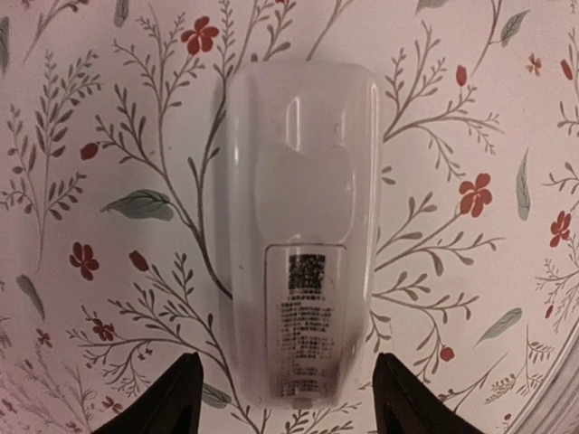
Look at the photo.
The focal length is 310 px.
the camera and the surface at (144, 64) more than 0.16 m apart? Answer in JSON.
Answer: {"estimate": false}
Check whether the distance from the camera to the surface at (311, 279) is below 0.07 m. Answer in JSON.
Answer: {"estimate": false}
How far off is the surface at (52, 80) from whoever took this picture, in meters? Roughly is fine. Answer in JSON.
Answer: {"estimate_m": 0.10}
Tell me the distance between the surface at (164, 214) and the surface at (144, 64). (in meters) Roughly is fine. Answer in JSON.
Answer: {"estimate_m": 0.06}
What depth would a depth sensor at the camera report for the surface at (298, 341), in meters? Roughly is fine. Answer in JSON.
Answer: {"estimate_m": 0.10}
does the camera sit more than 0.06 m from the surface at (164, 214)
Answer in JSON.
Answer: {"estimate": true}
